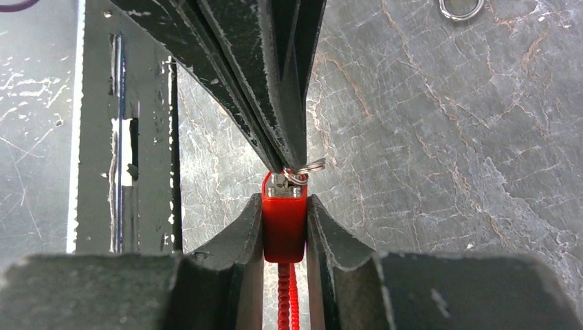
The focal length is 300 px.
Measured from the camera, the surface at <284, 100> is 0.101m away.
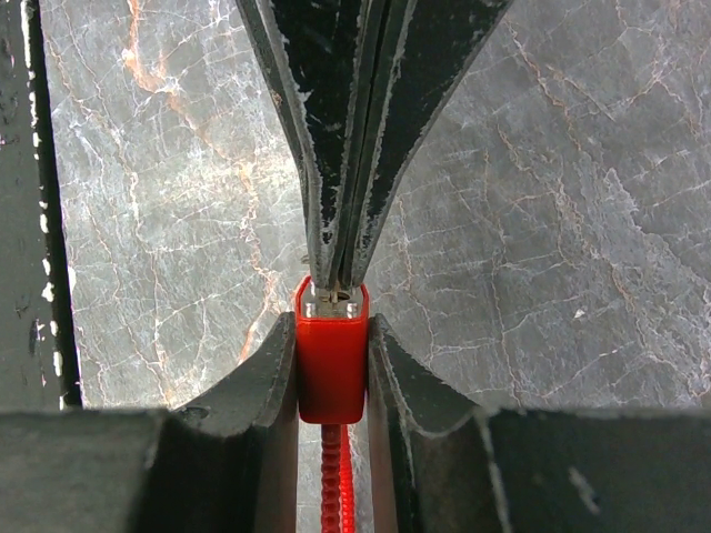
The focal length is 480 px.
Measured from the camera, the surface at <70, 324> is 0.220m away.
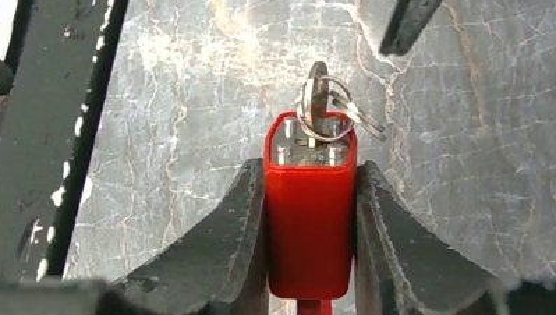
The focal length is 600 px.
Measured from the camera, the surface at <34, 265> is 0.281m away.
